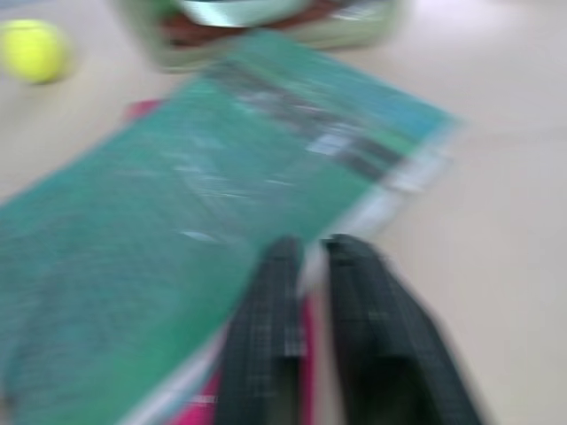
1. Estimate the distance from the camera to the spot at (303, 76).
Roughly 17.7cm.
2. Camera-to-spot at (191, 351) range?
9.8cm, roughly.
3. Please tell me the depth of the spot at (240, 150) as seen from the camera.
Around 15.2cm.
